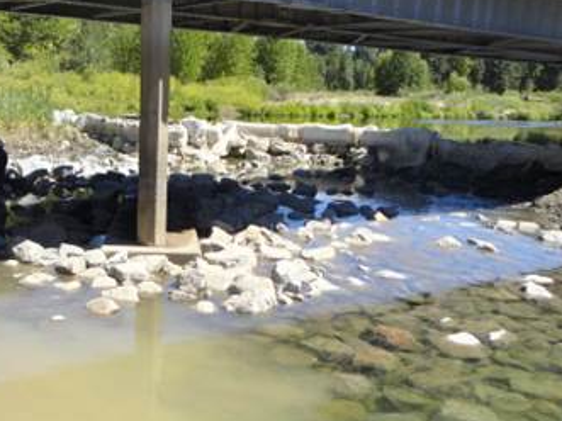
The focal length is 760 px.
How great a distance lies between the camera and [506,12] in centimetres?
2032

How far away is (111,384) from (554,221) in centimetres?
1590

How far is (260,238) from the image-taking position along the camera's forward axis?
14601 mm

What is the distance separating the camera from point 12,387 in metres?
7.33

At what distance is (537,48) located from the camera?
25.6 meters

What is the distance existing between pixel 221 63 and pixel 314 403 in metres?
61.0

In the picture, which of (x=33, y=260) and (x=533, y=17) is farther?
(x=533, y=17)

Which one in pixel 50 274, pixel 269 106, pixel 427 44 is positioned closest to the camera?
pixel 50 274

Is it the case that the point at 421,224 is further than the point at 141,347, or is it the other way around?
the point at 421,224

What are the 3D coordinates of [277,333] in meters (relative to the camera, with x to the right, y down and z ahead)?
(-0.05, 1.56, 9.67)

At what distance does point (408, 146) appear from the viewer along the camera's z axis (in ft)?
104

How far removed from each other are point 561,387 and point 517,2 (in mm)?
14151

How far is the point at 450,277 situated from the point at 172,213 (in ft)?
18.6

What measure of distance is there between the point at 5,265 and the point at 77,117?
22401 mm

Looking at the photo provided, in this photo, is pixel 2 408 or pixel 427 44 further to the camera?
pixel 427 44

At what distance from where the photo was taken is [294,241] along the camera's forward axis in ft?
51.8

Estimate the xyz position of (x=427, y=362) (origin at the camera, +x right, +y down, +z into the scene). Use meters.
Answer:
(1.68, 1.77, 9.15)

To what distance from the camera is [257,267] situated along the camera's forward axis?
12.9 metres

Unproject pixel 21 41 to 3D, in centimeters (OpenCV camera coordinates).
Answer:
(-1911, -1249, 5390)

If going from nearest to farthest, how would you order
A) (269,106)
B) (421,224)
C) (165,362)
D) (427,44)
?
1. (165,362)
2. (421,224)
3. (427,44)
4. (269,106)

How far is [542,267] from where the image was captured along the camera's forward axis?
15.3 m

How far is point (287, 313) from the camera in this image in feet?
34.8

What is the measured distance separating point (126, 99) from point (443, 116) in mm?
37633
